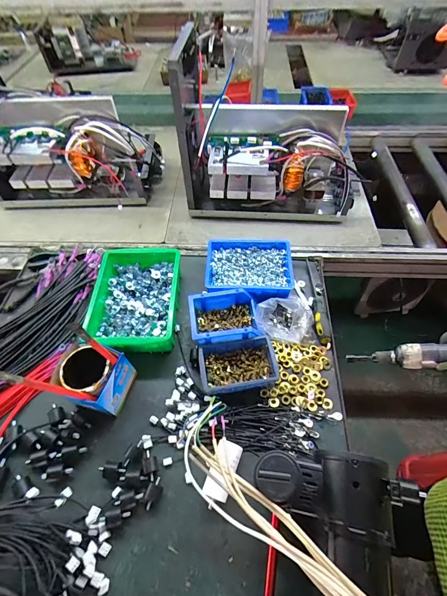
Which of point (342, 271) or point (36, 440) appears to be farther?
point (342, 271)

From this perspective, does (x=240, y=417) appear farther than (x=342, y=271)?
No

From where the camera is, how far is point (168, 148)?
48.45 inches

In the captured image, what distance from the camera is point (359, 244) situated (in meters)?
0.822

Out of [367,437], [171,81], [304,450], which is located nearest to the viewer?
[304,450]

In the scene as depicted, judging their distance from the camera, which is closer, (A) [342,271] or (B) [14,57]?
(A) [342,271]

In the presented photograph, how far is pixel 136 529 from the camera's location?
0.475 m

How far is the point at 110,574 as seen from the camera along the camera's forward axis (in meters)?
0.444

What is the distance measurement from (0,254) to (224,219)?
0.627m

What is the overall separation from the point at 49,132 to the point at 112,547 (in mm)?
947

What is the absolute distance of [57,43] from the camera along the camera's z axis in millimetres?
1425

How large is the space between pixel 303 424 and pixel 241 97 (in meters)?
1.125

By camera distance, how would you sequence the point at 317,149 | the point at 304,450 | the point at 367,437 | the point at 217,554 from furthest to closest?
the point at 367,437, the point at 317,149, the point at 304,450, the point at 217,554

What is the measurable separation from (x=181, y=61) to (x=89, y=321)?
629 mm

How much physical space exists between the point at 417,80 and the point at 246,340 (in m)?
1.518

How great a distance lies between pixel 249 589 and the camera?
17.00 inches

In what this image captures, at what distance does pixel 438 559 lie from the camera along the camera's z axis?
579 millimetres

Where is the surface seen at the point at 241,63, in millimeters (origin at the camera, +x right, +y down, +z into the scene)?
(72, -952, 1233)

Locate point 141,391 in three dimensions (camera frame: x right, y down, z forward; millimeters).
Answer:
(-163, 184, 602)

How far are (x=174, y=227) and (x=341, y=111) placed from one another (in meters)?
0.513

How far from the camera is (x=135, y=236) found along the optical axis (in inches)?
34.09

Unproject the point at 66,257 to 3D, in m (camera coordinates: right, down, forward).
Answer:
(-0.395, -0.101, 0.765)

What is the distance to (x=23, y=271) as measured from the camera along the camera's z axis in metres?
0.777
